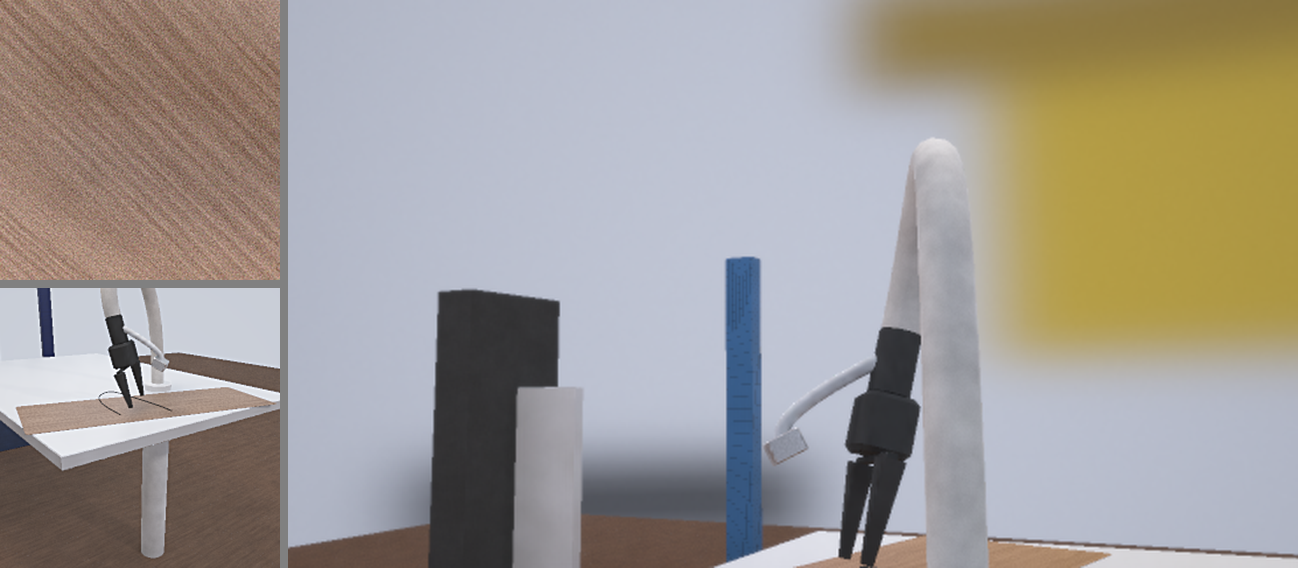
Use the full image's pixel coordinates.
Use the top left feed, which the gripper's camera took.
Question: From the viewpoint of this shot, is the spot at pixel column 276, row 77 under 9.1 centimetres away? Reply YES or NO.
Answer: NO

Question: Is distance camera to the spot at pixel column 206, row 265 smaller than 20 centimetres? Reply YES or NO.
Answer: YES

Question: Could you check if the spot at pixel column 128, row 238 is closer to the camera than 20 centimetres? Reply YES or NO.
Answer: YES

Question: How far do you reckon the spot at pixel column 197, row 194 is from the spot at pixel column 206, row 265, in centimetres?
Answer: It comes to 1.8 centimetres.

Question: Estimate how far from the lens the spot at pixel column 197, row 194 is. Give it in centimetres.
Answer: Around 13.0 centimetres.

